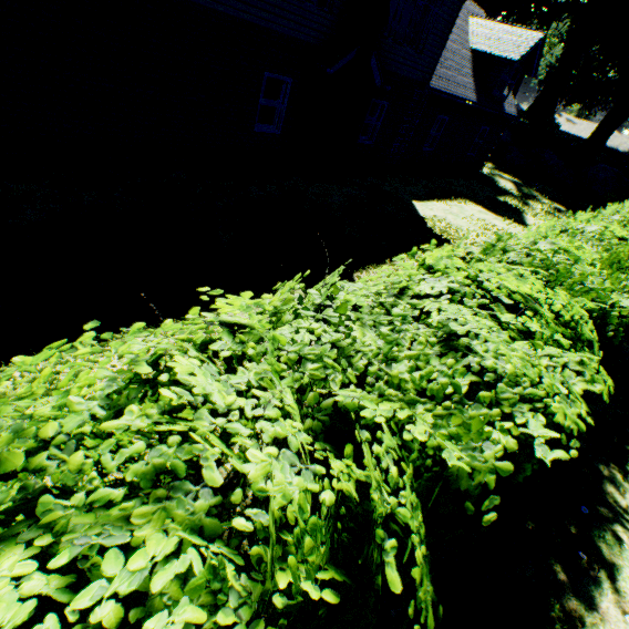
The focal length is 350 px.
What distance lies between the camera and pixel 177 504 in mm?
1511

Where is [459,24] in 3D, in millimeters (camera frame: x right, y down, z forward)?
(7392, -14814, 18125)

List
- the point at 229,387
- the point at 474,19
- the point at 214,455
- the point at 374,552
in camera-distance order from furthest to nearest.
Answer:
the point at 474,19 → the point at 229,387 → the point at 214,455 → the point at 374,552

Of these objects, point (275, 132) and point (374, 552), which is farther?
point (275, 132)

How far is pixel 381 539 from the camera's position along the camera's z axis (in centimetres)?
152

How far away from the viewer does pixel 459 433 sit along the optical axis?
2.08 m

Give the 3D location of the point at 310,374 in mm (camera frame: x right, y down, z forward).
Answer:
(-27, 398, 2331)

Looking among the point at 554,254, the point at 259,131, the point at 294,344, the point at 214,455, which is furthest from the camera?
the point at 259,131

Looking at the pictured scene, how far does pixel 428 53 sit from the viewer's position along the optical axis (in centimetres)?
1356

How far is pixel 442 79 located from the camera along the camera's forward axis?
50.5 ft

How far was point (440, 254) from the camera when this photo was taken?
4153 millimetres

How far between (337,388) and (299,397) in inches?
54.4

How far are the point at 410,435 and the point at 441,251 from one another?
2.73 m

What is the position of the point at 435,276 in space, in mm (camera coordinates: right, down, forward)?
(1348, -422, 3993)

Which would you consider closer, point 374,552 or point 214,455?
point 374,552

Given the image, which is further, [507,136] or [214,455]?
[507,136]

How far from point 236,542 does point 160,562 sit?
1.27 feet

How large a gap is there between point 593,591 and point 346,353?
13.4 feet

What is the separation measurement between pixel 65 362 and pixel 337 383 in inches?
144

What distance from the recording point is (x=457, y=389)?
7.60 feet

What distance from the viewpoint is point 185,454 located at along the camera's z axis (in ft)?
5.50

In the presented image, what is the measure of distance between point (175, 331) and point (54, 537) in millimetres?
1106

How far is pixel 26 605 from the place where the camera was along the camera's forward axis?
1137 millimetres
